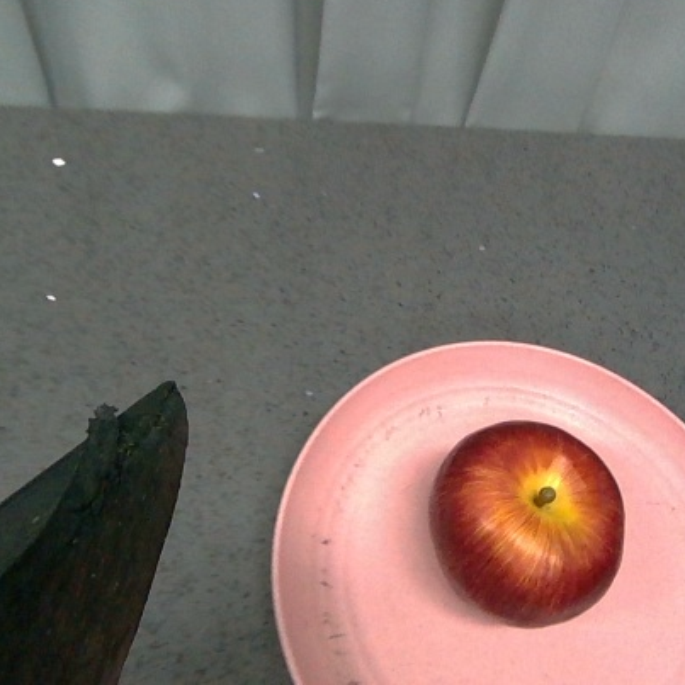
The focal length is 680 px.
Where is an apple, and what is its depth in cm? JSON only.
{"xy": [527, 505], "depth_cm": 25.8}
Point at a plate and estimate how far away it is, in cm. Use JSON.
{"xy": [369, 609], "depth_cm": 29.0}
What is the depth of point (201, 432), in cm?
34.4
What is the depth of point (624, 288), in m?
0.46
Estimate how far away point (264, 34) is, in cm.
48.6
